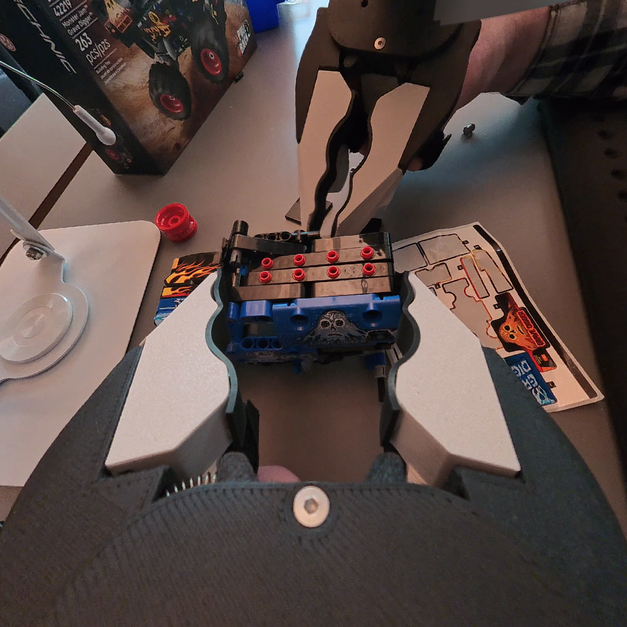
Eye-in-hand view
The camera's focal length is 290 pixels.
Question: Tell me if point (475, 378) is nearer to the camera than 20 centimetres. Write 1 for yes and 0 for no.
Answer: 1

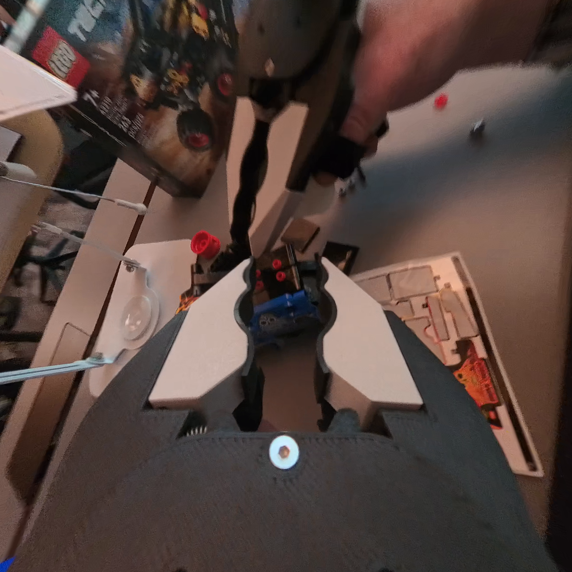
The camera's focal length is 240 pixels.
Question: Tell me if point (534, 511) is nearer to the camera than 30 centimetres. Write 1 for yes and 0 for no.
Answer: 1

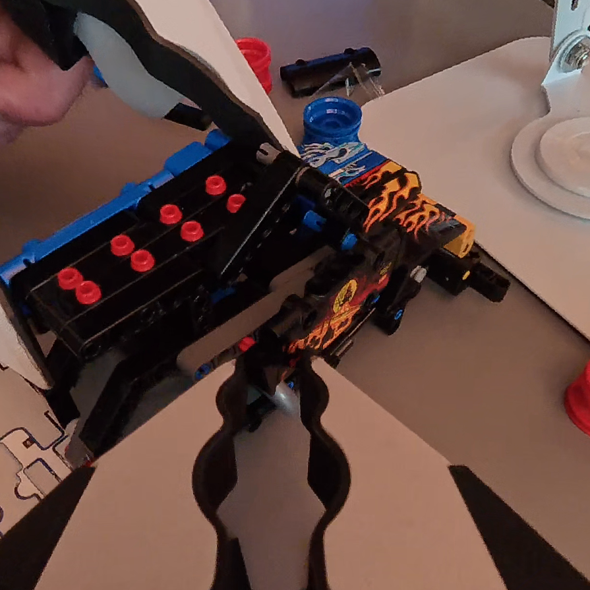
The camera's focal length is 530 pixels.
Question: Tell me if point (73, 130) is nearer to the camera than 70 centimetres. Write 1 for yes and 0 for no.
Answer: 1

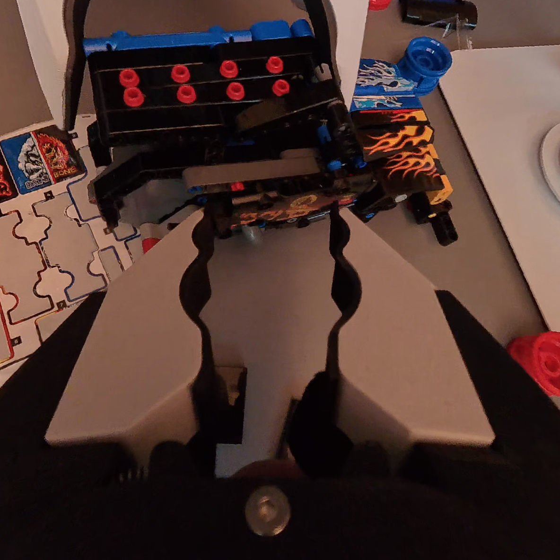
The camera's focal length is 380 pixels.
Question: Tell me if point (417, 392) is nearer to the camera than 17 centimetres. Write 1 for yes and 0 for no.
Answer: 1

